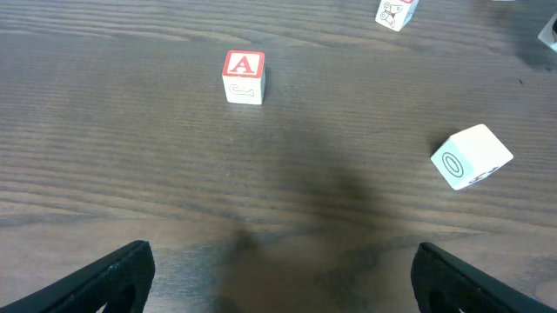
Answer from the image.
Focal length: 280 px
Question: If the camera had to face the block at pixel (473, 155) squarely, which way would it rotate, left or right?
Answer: Right.

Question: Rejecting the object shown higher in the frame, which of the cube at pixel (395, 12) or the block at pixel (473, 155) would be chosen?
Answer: The block.

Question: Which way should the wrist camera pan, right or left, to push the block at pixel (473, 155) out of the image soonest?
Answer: Left.

